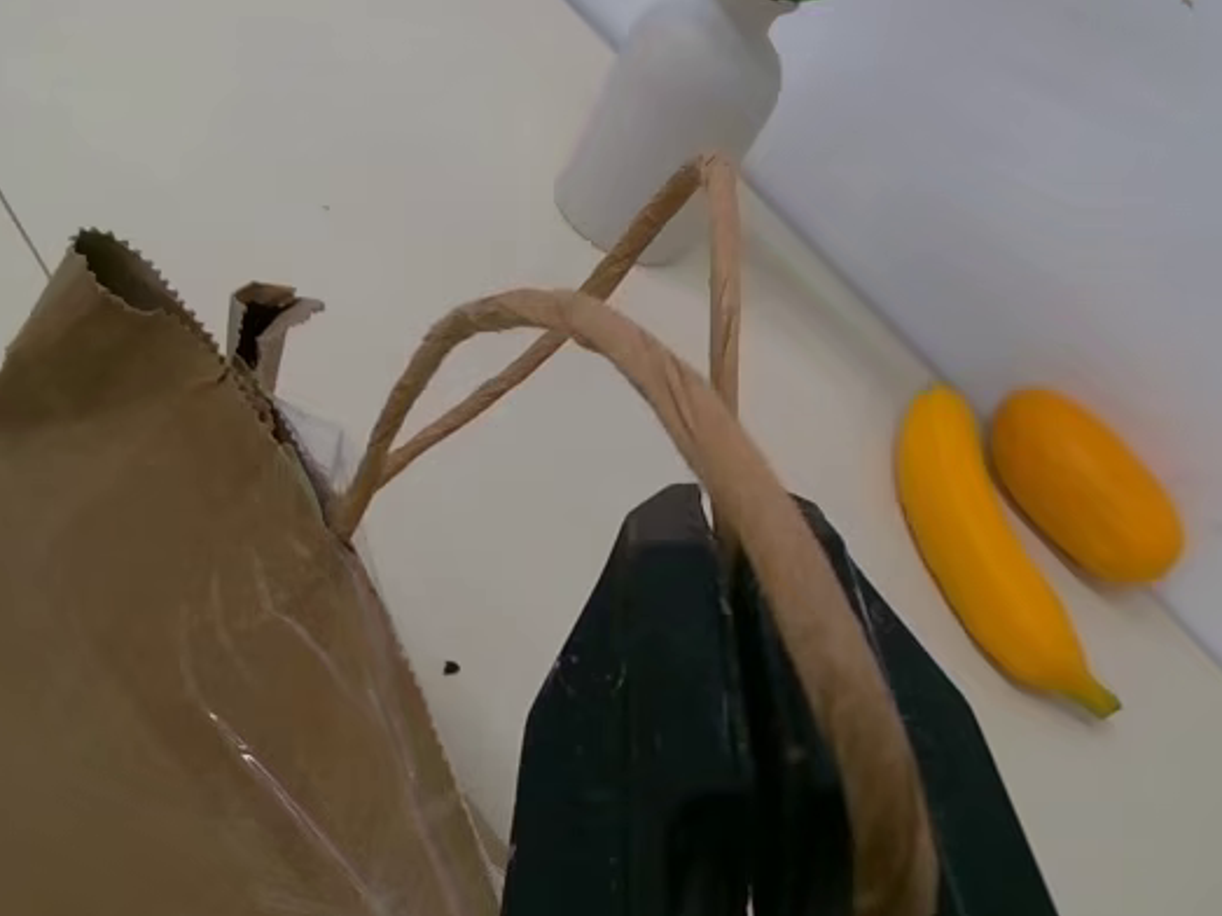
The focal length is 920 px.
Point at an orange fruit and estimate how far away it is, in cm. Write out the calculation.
Position in the image: (1082, 477)
Opposite edges: (998, 403), (1166, 572)
Size in the image = √((1166 − 998)² + (572 − 403)²) = 238 px
True size ≈ 11.7 cm
Distance from the camera = focal length × true size ÷ size in the image = 920 × 11.7 ÷ 238 = 45.2 cm
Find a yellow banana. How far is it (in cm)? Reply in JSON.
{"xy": [982, 545], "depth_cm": 40.6}
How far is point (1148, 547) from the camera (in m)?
0.454
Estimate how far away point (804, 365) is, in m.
0.488
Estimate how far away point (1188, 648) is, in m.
0.480
